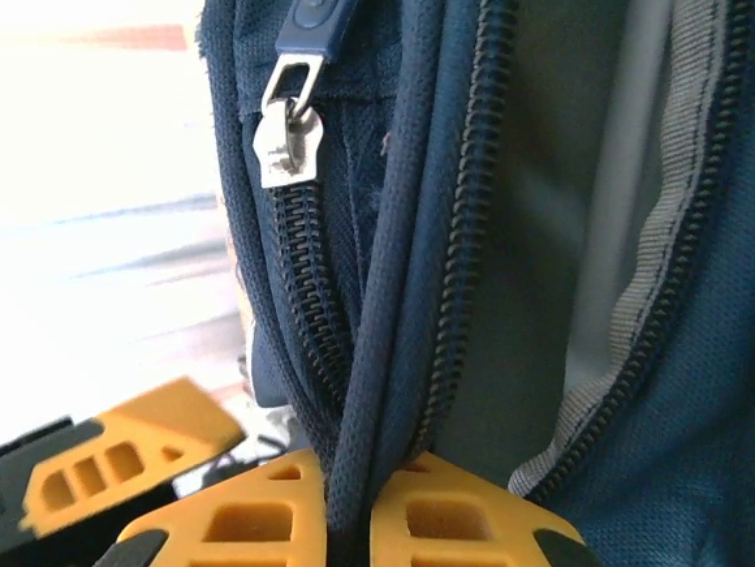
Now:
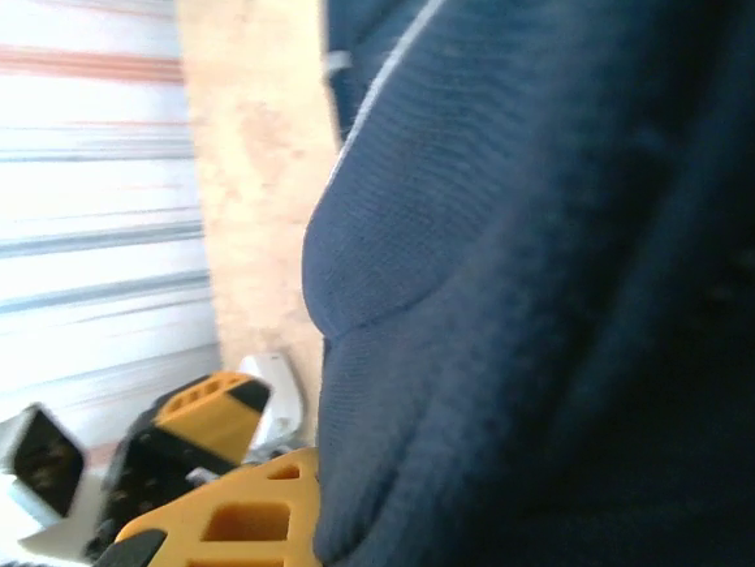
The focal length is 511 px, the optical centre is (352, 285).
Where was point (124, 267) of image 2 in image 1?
[144, 241]
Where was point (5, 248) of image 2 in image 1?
[28, 227]
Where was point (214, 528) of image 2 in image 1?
on the gripper
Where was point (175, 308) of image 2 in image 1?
[197, 279]
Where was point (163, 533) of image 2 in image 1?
on the gripper
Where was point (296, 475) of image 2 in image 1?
on the gripper
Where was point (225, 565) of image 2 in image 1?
on the gripper
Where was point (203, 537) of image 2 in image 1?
on the gripper
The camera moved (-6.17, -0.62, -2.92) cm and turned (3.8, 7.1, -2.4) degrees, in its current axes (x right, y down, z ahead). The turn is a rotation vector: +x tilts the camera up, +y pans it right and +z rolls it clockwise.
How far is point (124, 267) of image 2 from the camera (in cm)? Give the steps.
In image 1: (144, 241)
Lens distortion: small
Without the rotation = (144, 241) rotated by (-3.8, -7.1, 2.4) degrees = (68, 263)
Parallax in x = 68 - 124 = -56 px
Pixels from centre = 68 - 352 = -284 px
Depth = (focal length · move right - pixels from centre · move ahead) / parallax = (511 · (-6.17) - (-284) · (-2.92)) / (-56) = (-3152.87 - 829.28) / (-56) = -3982.15 / (-56) = 71.1 cm
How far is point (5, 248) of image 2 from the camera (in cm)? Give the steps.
In image 1: (28, 227)
Lens distortion: small
Without the rotation = (28, 227) rotated by (-3.8, -7.1, 2.4) degrees = (-64, 241)
Parallax in x = -64 - 5 = -69 px
Pixels from centre = -64 - 352 = -416 px
Depth = (focal length · move right - pixels from centre · move ahead) / parallax = (511 · (-6.17) - (-416) · (-2.92)) / (-69) = (-3152.87 - 1214.72) / (-69) = -4367.59 / (-69) = 63.3 cm
